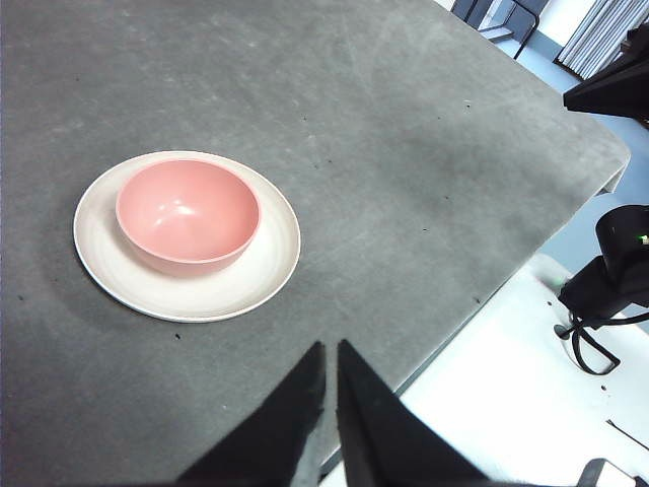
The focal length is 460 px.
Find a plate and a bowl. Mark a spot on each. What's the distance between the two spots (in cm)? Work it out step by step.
Plate: at (224, 294), depth: about 42.3 cm
Bowl: at (188, 213), depth: about 46.9 cm
Offset across the image: about 9.1 cm
Depth offset = 46.9 - 42.3 = 4.6 cm
Distance = sqrt(offset across the image^2 + depth offset^2) = sqrt(9.1^2 + 4.6^2) = 10.2 cm
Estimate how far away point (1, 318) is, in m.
0.35
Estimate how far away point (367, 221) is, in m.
0.55
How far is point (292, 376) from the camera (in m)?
0.10
